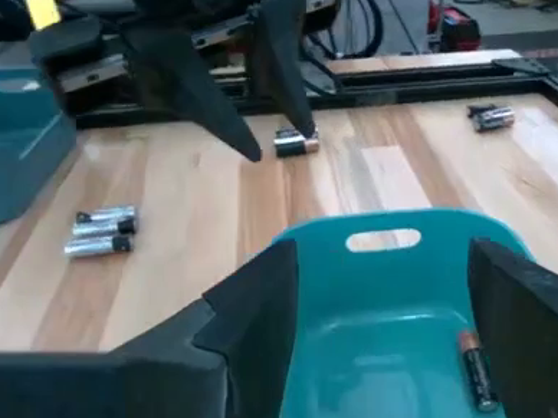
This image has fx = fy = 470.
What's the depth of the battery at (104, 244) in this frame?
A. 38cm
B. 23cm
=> A
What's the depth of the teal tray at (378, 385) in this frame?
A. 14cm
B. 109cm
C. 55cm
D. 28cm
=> D
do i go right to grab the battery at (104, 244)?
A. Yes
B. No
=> B
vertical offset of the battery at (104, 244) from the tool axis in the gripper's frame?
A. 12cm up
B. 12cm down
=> B
